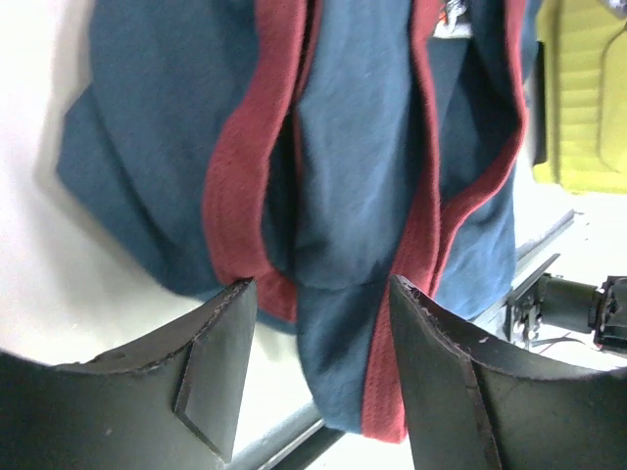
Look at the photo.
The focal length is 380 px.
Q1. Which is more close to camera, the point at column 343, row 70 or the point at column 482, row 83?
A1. The point at column 343, row 70

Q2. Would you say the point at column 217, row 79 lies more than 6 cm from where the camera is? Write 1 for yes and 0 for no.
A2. 1

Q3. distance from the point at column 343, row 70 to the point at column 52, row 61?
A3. 8 cm

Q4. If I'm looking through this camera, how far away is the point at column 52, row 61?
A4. 11 cm

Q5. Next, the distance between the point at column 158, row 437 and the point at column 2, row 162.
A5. 9 cm

